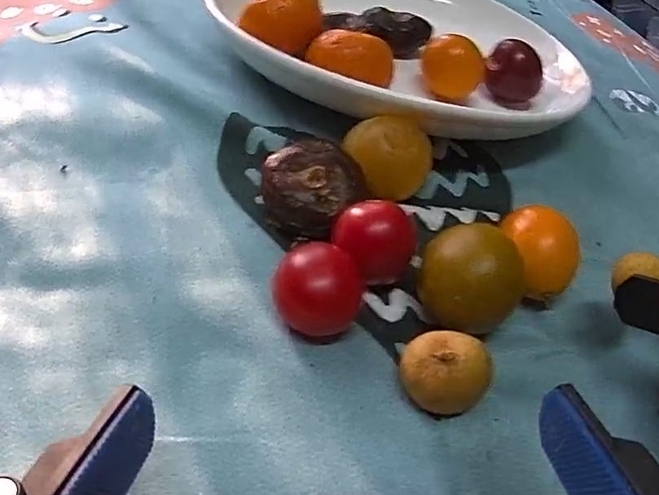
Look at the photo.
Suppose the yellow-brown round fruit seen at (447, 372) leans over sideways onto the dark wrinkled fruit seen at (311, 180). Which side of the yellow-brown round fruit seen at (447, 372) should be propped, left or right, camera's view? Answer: left
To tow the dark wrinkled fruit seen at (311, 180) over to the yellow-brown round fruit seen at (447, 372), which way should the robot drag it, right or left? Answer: right
